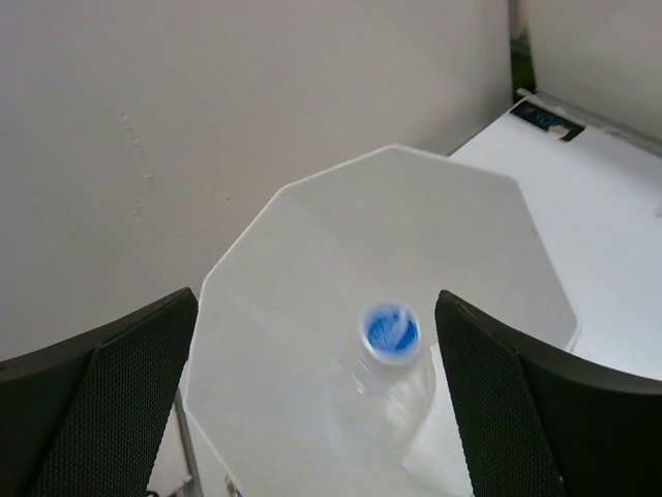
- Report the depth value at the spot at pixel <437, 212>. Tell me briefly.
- Maybe 11.0 inches.
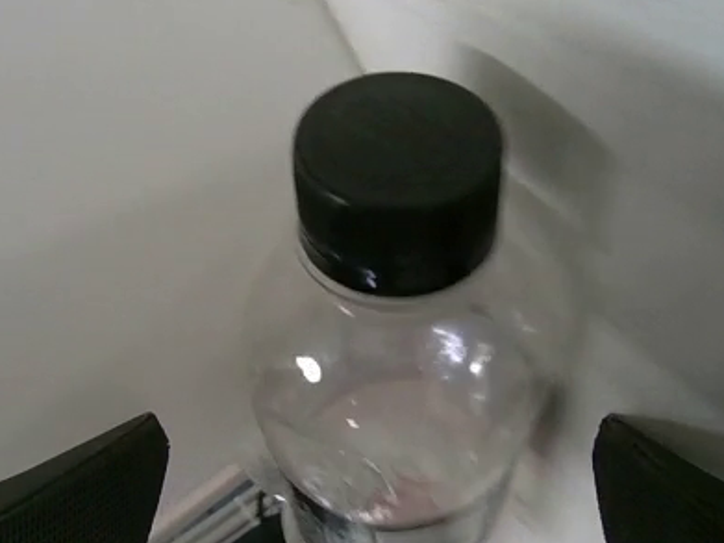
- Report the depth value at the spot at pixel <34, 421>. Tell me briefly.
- Maybe 5.6 inches.
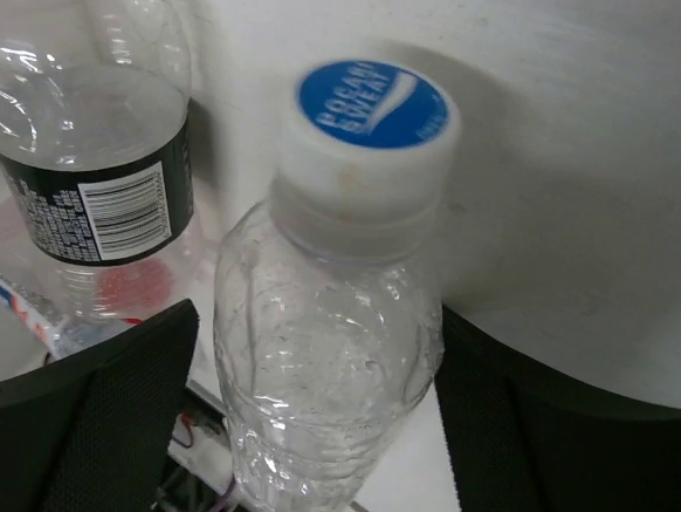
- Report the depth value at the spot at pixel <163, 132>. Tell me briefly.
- Maybe 5.2 inches.
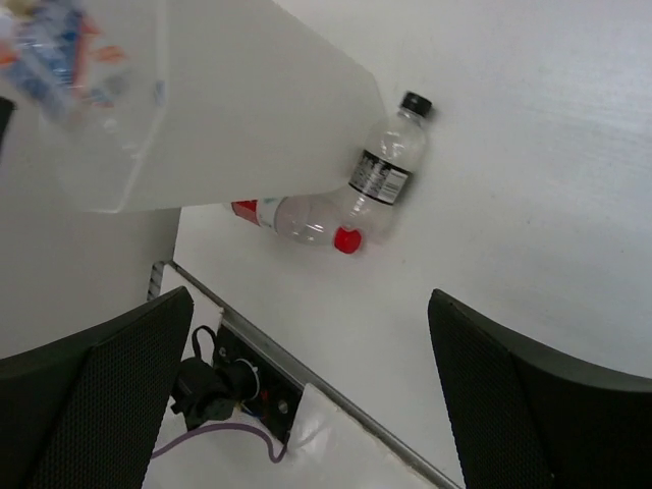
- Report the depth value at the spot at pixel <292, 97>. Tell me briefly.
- Maybe 12.8 inches.
